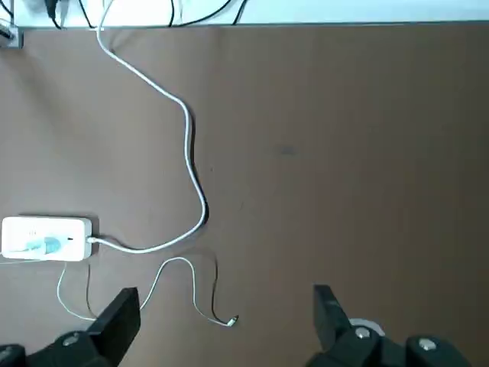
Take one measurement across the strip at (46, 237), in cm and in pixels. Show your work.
True span ≈ 9.4 cm
Endpoints: (45, 260), (47, 216)
Apparent span = √((47 − 45)² + (260 − 216)²) = 44 px
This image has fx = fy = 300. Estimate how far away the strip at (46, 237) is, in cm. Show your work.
Distance from the camera = focal length × true span ÷ apparent span = 300 × 9.4 ÷ 44 = 64.1 cm
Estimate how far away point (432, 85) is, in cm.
59.8
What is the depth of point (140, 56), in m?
0.630
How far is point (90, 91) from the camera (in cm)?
63.6
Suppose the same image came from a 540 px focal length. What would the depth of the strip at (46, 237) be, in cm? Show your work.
Distance from the camera = focal length × true span ÷ apparent span = 540 × 9.4 ÷ 44 = 115.4 cm
